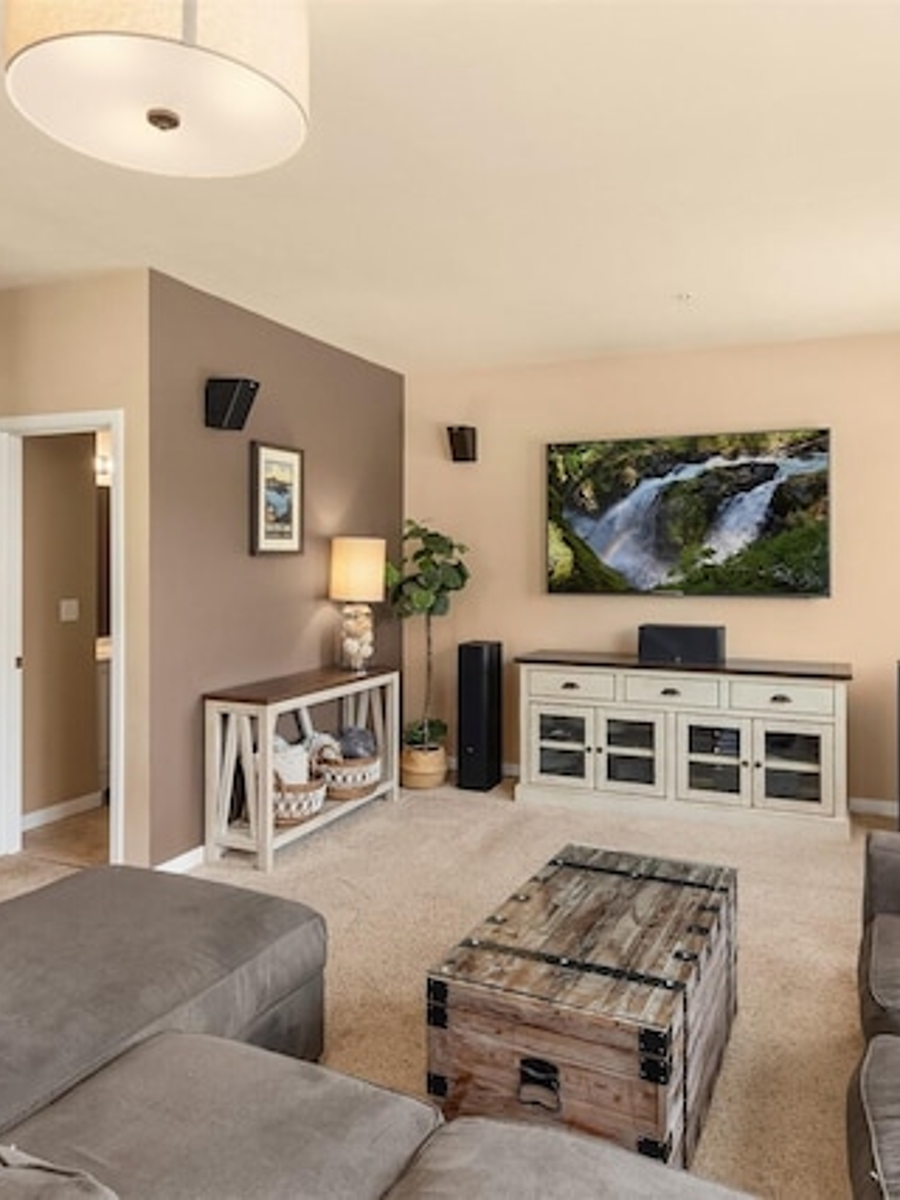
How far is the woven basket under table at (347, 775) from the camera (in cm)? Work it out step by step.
Opposite edges: (321, 777), (382, 777)
Physical size ≈ 31.4 cm
Size in pixels = 382 - 321 = 61 px
Focal length ≈ 880 px
Distance from the camera = focal length * physical size / size in pixels = 880 * 31.4 / 61 = 453.0 cm
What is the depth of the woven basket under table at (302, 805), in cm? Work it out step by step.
Opposite edges: (272, 800), (326, 800)
Physical size ≈ 25.2 cm
Size in pixels = 326 - 272 = 54 px
Distance from the camera = focal length * physical size / size in pixels = 880 * 25.2 / 54 = 410.7 cm
